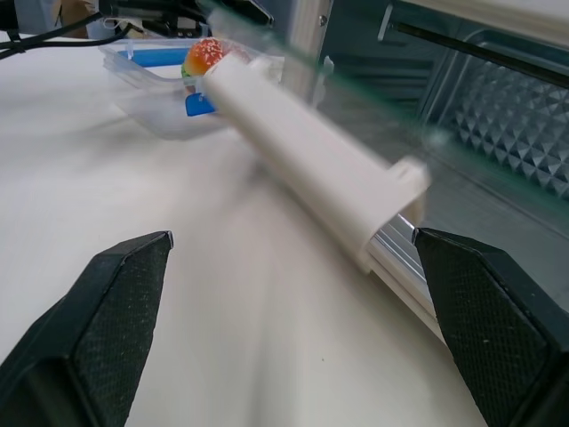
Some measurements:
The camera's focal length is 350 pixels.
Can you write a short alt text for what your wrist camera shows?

A robot's two dark gripper fingers reach over a white surface beside a glass-panelled unit with a long white bar, with a clear container of colourful items behind.

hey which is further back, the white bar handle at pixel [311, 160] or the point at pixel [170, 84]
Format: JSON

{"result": "point at pixel [170, 84]"}

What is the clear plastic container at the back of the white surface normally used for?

It is normally used for holding and storing items.

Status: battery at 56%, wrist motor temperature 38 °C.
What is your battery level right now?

56%

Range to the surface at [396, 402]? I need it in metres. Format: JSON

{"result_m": 0.188}

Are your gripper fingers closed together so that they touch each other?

No, they are spread apart with a wide gap between them.

